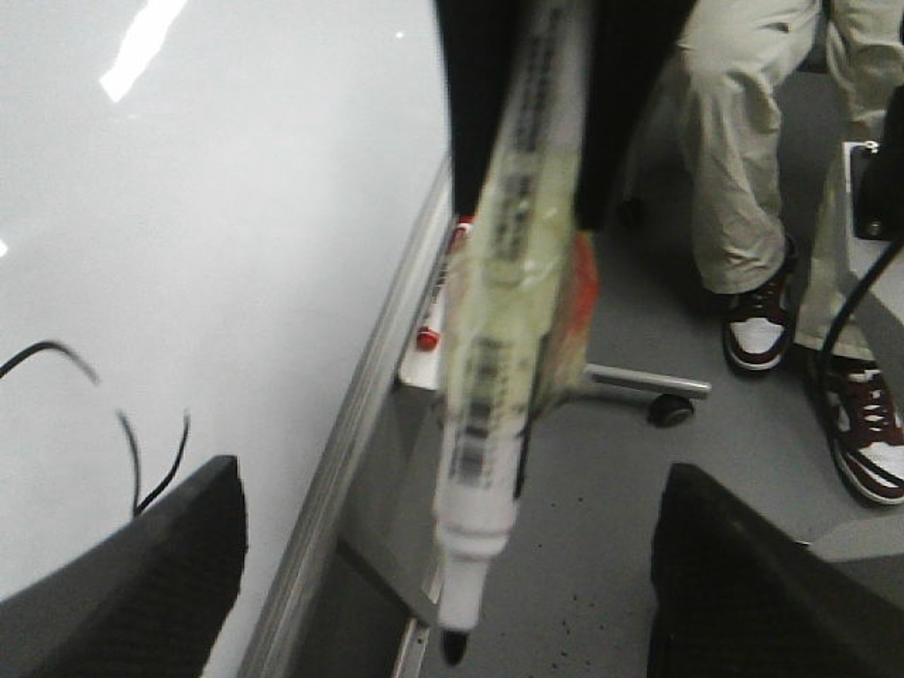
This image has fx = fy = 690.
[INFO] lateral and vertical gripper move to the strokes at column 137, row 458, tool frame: left by 11.0 centimetres and down by 6.4 centimetres
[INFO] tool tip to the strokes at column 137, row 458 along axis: 11.9 centimetres
